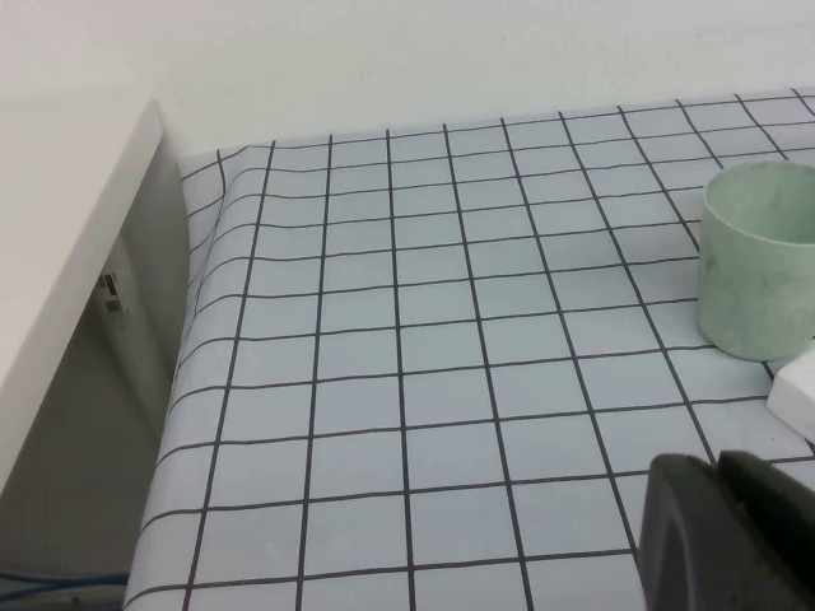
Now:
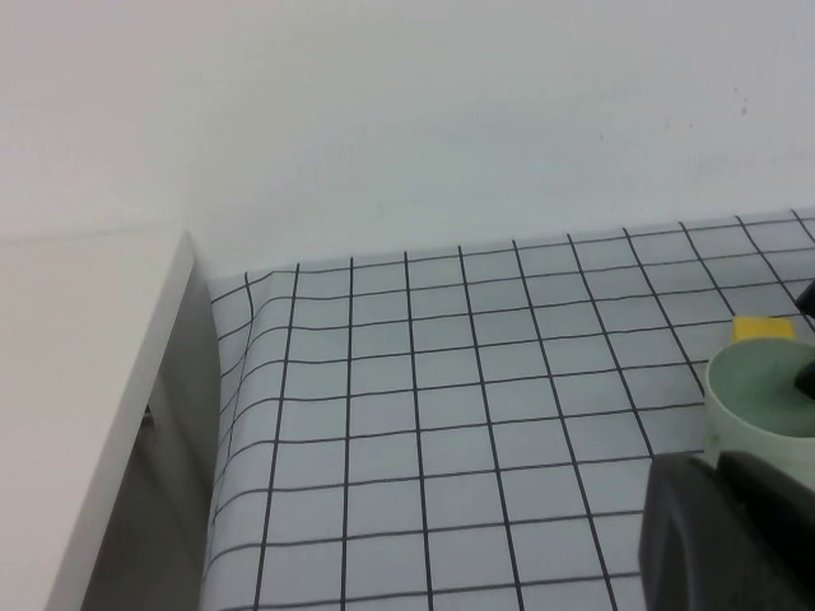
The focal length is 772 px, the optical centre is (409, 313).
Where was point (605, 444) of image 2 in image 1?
[593, 295]
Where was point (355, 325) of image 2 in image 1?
[332, 194]
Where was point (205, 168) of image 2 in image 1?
[173, 26]
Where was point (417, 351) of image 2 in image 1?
[396, 216]
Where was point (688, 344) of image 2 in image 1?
[681, 204]
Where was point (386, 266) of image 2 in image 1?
[366, 142]
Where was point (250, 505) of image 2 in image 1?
[214, 352]
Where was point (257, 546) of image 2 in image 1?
[221, 388]
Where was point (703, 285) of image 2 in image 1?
[699, 155]
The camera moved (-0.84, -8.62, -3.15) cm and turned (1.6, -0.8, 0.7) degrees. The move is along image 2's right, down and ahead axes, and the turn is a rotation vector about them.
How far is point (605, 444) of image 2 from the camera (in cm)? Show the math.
Same point in image 1: (593, 295)
Lens distortion: small
Corrected for the turn = (593, 295) rotated by (-1.6, 0.8, -0.7) degrees = (604, 314)
Parallax in y = 314 - 444 = -130 px
Pixels from centre = 314 - 313 = 1 px
Depth = (focal length · move down - pixels from centre · move ahead) / parallax = (772 · (-8.62) - 1 · (-3.15)) / (-130) = (-6654.64 - (-3.15)) / (-130) = -6651.49 / (-130) = 51.2 cm
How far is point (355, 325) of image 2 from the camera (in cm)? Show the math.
Same point in image 1: (332, 194)
Lens distortion: small
Corrected for the turn = (332, 194) rotated by (-1.6, 0.8, -0.7) degrees = (342, 217)
Parallax in y = 217 - 325 = -108 px
Pixels from centre = 217 - 313 = -96 px
Depth = (focal length · move down - pixels from centre · move ahead) / parallax = (772 · (-8.62) - (-96) · (-3.15)) / (-108) = (-6654.64 - 302.4) / (-108) = -6957.04 / (-108) = 64.4 cm
